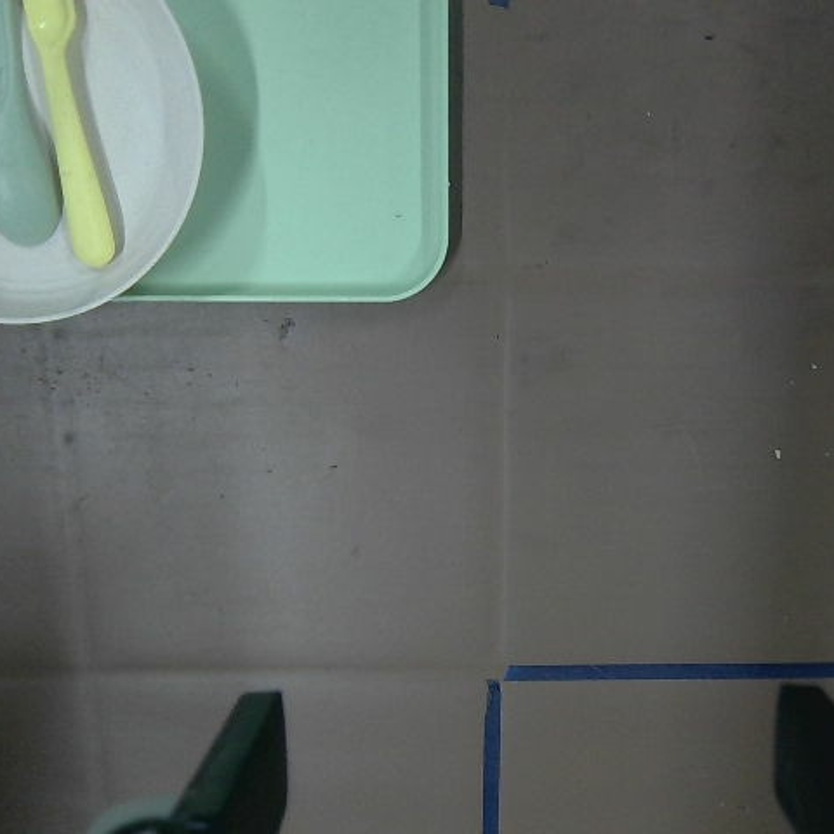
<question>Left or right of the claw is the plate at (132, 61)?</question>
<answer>left</answer>
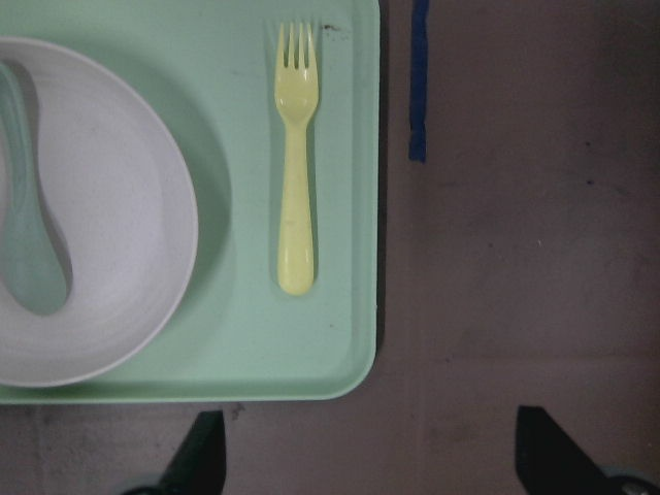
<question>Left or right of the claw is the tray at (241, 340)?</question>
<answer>left</answer>
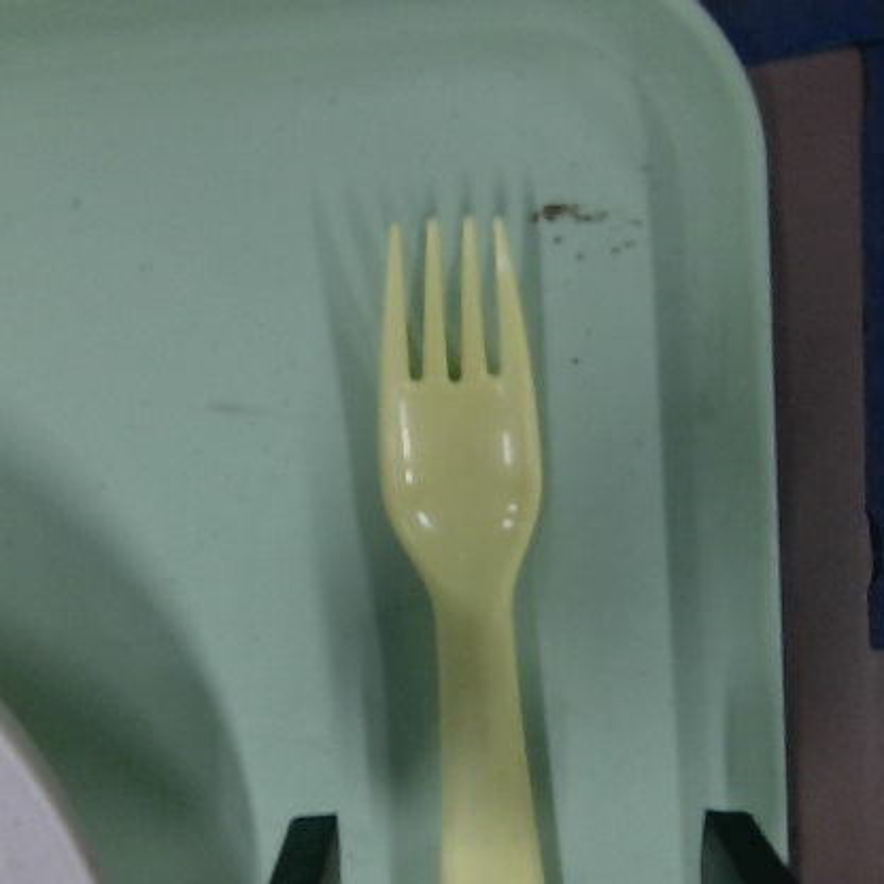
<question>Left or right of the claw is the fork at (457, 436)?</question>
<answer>left</answer>
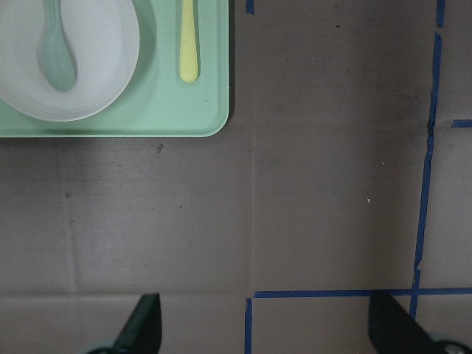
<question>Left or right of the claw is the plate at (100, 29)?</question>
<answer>left</answer>
